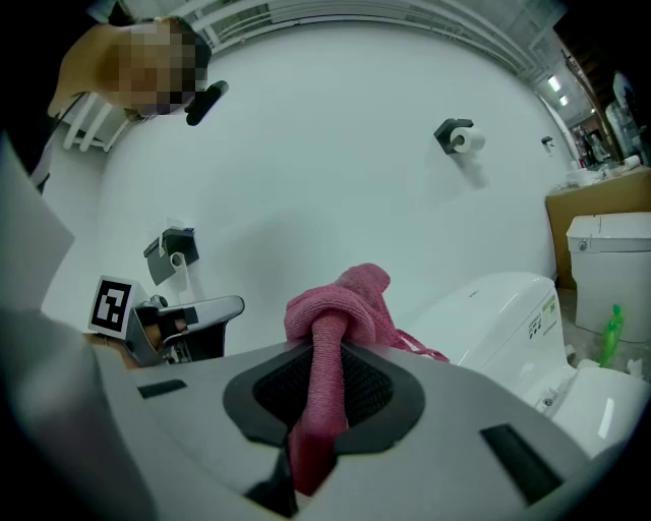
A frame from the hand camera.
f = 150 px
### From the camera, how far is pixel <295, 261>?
about 42.8 centimeters

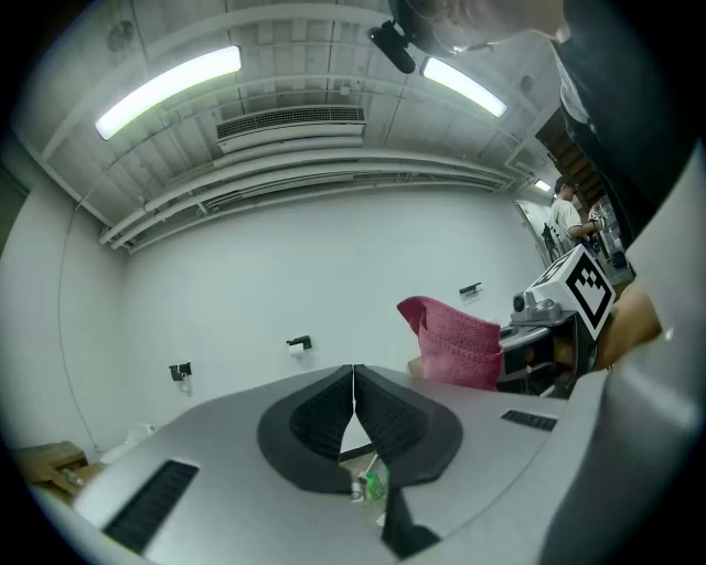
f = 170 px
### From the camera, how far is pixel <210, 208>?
about 137.1 centimeters

